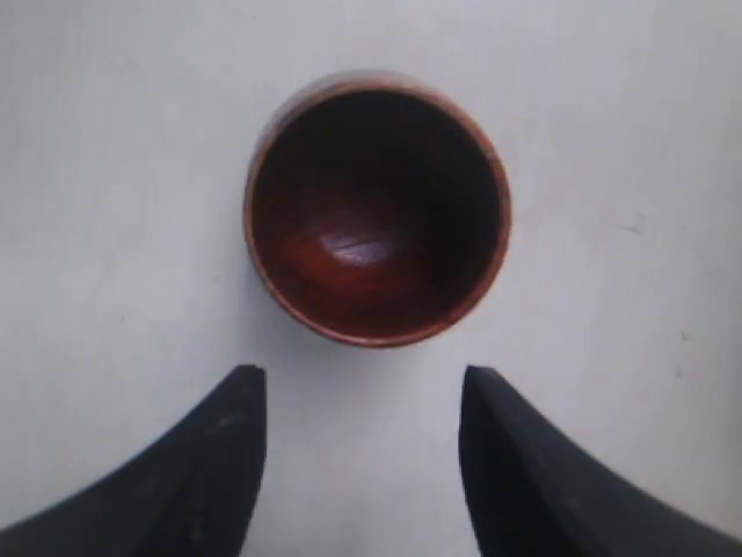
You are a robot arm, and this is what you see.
[request] What's the grasp width for the wooden cup?
(A) 0.066 m
(B) 0.034 m
[reply] (A)
[request] what is distance of the wooden cup to the camera
(A) 0.203 m
(B) 0.302 m
(C) 0.136 m
[reply] (A)
